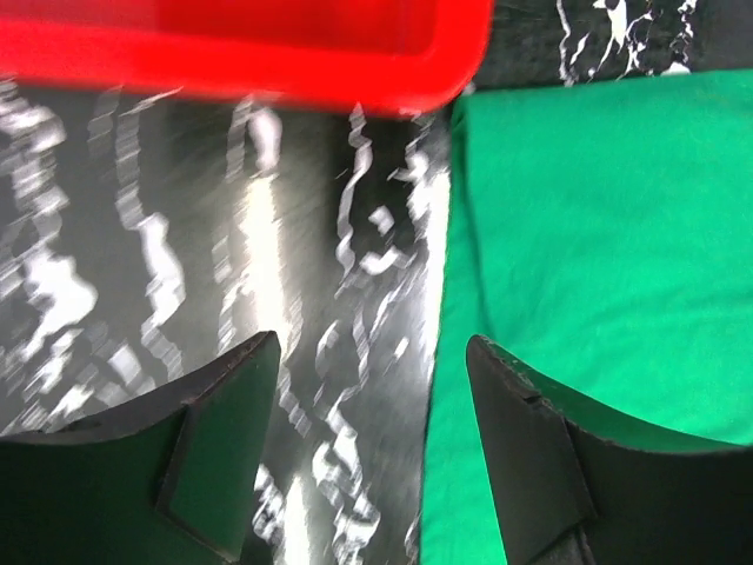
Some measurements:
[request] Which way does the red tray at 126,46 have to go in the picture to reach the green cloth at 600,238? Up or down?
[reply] Down.
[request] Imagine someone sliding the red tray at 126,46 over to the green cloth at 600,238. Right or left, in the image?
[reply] Right.
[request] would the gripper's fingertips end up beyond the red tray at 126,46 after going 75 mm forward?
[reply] Yes.
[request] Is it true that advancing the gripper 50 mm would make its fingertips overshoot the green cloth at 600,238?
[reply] No.
